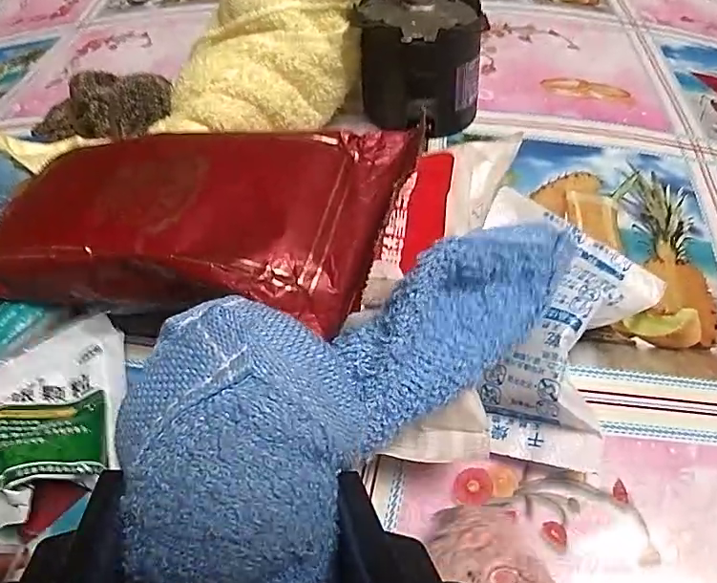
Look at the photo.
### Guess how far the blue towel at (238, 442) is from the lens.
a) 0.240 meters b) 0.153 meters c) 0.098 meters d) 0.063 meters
c

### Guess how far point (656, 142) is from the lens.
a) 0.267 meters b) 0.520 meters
a

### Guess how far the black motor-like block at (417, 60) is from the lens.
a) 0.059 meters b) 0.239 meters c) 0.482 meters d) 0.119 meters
b

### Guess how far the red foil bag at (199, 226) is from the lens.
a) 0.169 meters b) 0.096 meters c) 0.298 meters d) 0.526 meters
a

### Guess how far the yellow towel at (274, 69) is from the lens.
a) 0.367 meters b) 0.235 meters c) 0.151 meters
b

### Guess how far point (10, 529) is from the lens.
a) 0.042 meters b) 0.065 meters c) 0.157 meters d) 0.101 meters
c

